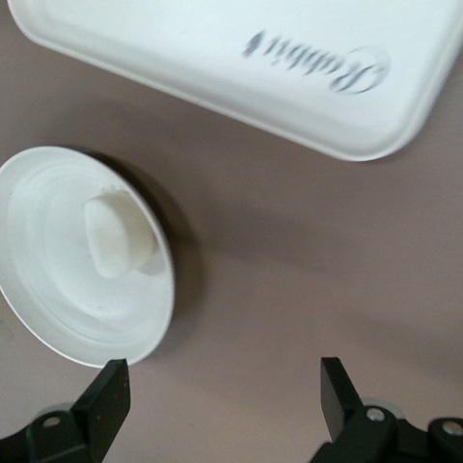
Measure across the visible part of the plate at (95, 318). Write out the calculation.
True span ≈ 19.3 cm
Opposite edges: (27, 150), (132, 362)
Apparent span = √((132 − 27)² + (362 − 150)²) = 237 px
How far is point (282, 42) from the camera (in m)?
0.23
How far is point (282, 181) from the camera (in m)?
0.26
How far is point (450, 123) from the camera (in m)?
0.21
